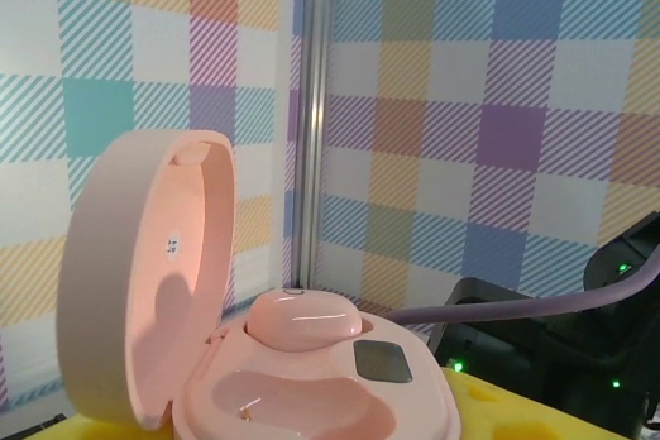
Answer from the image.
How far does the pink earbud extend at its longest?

around 20 millimeters

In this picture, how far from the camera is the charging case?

around 57 millimeters

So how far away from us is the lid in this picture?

around 83 millimeters

